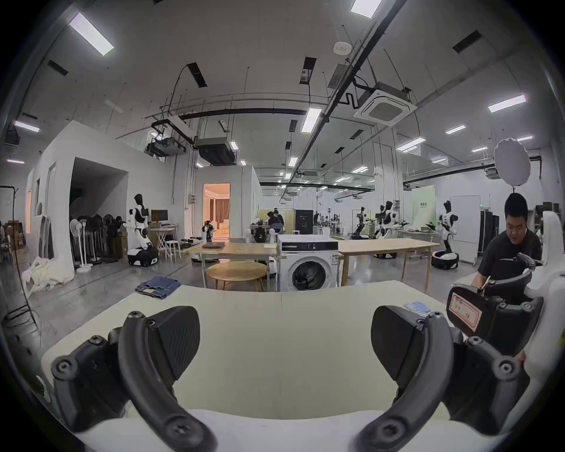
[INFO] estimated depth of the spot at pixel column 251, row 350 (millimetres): 524
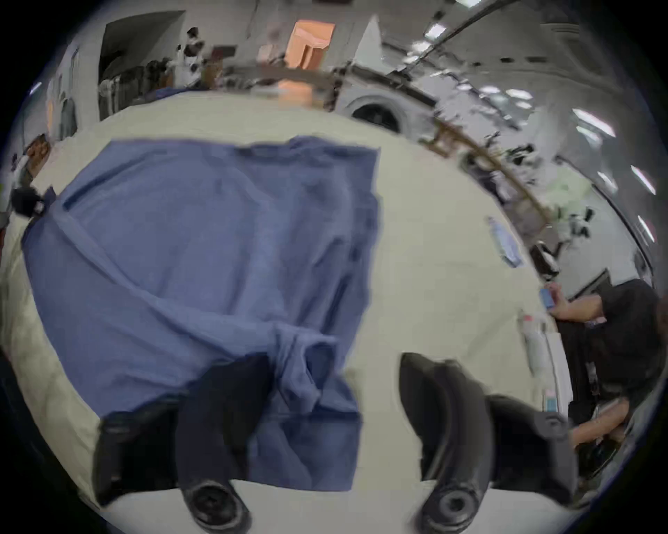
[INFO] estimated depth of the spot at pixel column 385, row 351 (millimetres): 158
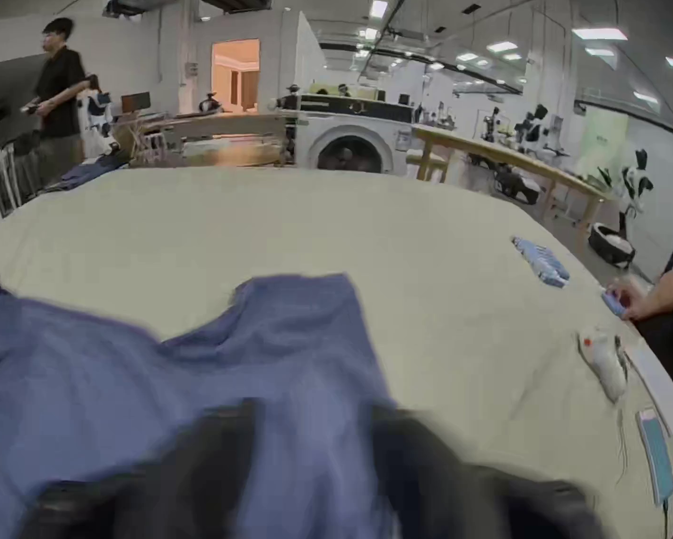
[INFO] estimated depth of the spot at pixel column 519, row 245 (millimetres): 554
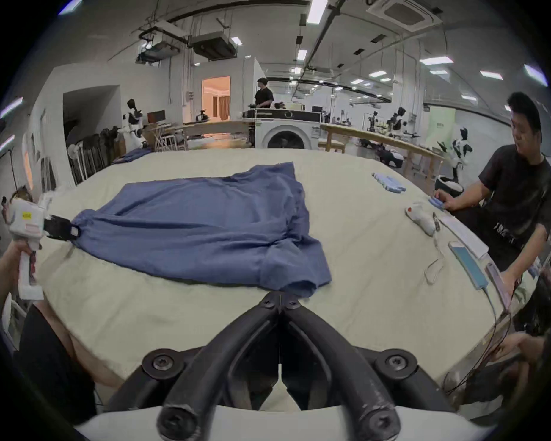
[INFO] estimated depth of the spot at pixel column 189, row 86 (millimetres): 4318
